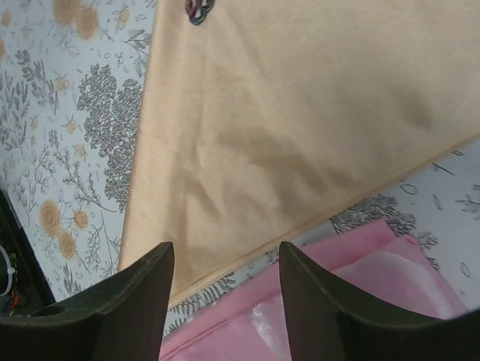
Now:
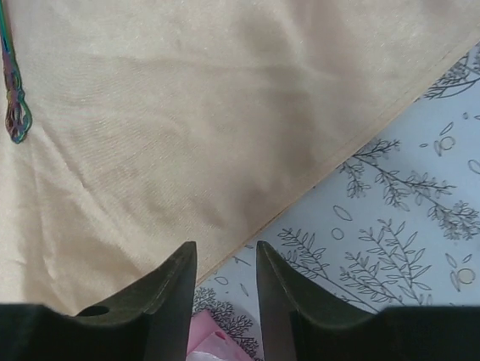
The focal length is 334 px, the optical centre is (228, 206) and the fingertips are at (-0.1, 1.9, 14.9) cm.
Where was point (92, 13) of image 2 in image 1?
out of view
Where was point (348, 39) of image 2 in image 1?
out of view
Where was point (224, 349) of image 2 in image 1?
[416, 255]
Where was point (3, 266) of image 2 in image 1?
[152, 152]
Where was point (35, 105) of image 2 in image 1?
out of view
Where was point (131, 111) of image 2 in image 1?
out of view
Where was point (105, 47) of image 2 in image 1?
out of view
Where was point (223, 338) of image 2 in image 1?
[415, 244]
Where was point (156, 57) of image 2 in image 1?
out of view
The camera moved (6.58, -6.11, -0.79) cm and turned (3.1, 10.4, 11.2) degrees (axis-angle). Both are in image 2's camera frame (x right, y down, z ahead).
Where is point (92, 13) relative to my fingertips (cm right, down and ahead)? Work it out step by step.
Same point in image 1: out of view, so can't triangulate
Depth by eye ≈ 21.7 cm
Right of the camera ≈ -8.9 cm
Down from the camera ≈ -12.7 cm
Offset = (right, down, depth) - fingertips = (-8.9, -12.7, 21.7) - (-0.1, 1.9, 14.9) = (-8.8, -14.6, 6.8) cm
Is that point where the fingertips would close? no
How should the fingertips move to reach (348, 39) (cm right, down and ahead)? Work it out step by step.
Same point in image 1: out of view, so can't triangulate
Depth by eye ≈ 16.5 cm
Right of the camera = (x - centre x) × depth / focal length = (348 - 228) × 16.5 / 334 = 5.9 cm
Down from the camera = (y - centre y) × depth / focal length = (39 - 206) × 16.5 / 334 = -8.2 cm
Offset = (right, down, depth) - fingertips = (5.9, -8.2, 16.5) - (-0.1, 1.9, 14.9) = (6.0, -10.1, 1.6) cm
Is that point where the fingertips would close? no
